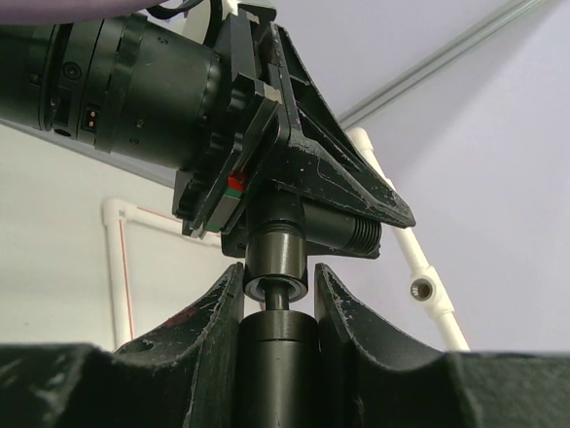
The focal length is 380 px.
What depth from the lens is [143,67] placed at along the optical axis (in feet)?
0.47

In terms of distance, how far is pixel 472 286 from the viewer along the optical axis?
26.26 inches

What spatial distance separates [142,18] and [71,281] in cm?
46.5

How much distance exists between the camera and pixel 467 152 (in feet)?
2.38

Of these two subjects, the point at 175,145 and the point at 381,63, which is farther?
the point at 381,63

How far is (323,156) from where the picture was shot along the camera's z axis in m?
0.14

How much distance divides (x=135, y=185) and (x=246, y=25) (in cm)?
60.0

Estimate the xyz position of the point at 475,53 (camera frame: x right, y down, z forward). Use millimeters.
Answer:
(386, -325, 765)

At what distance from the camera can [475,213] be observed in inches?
27.28

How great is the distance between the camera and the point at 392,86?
82.1 centimetres

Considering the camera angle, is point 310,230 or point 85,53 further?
point 310,230

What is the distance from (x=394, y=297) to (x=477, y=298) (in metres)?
0.15

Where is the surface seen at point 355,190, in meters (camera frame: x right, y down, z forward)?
(0.029, -0.010, 0.154)

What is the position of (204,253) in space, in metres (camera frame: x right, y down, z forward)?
(-0.164, 0.081, 0.784)

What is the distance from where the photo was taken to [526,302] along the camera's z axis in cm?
61.6

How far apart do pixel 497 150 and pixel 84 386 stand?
794mm

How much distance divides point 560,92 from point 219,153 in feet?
2.47

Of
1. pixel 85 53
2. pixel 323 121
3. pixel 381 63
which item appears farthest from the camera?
pixel 381 63

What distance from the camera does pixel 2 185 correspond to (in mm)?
504

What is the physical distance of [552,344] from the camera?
22.98 inches

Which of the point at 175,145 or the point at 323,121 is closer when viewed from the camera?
the point at 175,145

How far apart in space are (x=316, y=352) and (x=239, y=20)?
15.8cm

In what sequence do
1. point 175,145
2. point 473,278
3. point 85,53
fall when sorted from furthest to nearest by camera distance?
point 473,278 → point 175,145 → point 85,53
